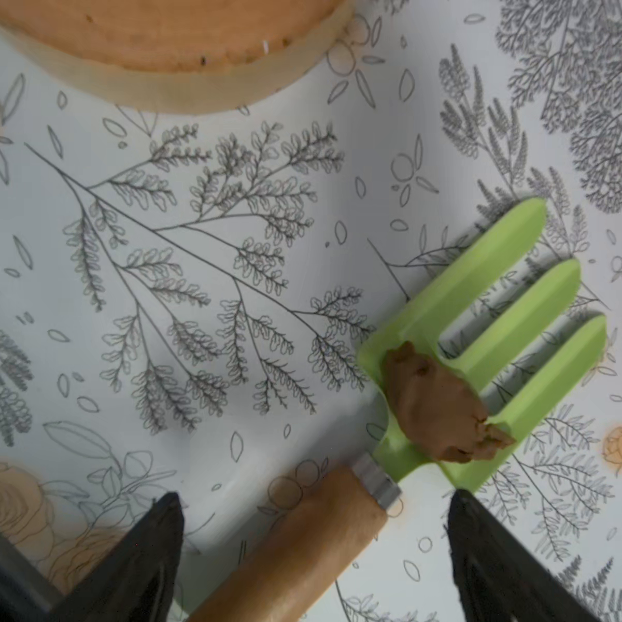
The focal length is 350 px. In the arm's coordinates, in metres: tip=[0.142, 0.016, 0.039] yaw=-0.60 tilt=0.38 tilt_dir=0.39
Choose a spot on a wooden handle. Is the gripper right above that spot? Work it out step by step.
Wooden handle: at (331, 525)
Spot straight below the gripper: (294, 451)
Gap right in the picture ≈ 0.009 m
Gap up in the picture ≈ -0.015 m
Picture right, in the arm's axes = (cos(yaw), sin(yaw)) = (cos(-0.60), sin(-0.60)) = (0.825, -0.565)
Picture up, in the arm's axes = (-sin(yaw), cos(yaw)) = (0.565, 0.825)
Move = gap right × picture right + gap up × picture up = 0.009 × (0.825, -0.565) + (-0.015) × (0.565, 0.825) = (-0.001, -0.017) m
New position = tip + move = (0.142, 0.016) + (-0.001, -0.017) = (0.141, -0.001) m
Length of the move = √((-0.001)² + (-0.017)²) = 0.017 m
Lined up (within 0.02 m)? 0.017 < 0.02, so yes
